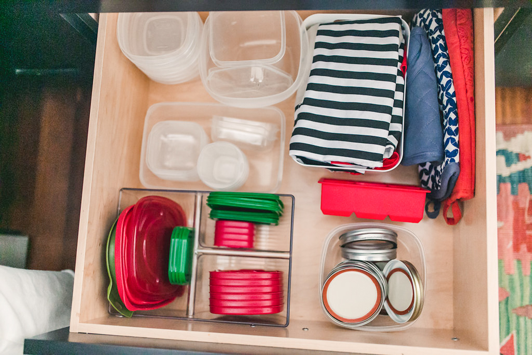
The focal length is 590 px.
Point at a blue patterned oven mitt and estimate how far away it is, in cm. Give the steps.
Pixel: (447, 106)
Endpoints: (437, 10), (437, 215)
Size in pixels = 215 - 10 = 205 px
Real size: about 28.8 cm
Distance from the camera = focal length * real size / size in pixels = 590 * 28.8 / 205 = 82.9 cm
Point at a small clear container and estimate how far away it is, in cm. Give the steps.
Pixel: (203, 118)
Endpoints: (143, 134), (283, 151)
Size in pixels = sqrt((283 - 143)^2 + (151 - 134)^2) = 141 px
Real size: about 22.8 cm
Distance from the camera = focal length * real size / size in pixels = 590 * 22.8 / 141 = 95.4 cm
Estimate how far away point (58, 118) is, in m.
0.841
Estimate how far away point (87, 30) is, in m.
0.886
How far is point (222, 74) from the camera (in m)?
0.910
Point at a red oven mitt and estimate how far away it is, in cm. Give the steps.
Pixel: (464, 102)
Endpoints: (457, 222), (460, 8)
Size in pixels = sqrt((460 - 457)^2 + (222 - 8)^2) = 214 px
Real size: about 29.6 cm
Distance from the camera = focal length * real size / size in pixels = 590 * 29.6 / 214 = 81.6 cm
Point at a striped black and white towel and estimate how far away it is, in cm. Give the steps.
Pixel: (352, 95)
Endpoints: (330, 166), (374, 18)
Size in pixels = sqrt((374 - 330)^2 + (166 - 18)^2) = 154 px
Real size: about 21.6 cm
Distance from the camera = focal length * real size / size in pixels = 590 * 21.6 / 154 = 82.8 cm
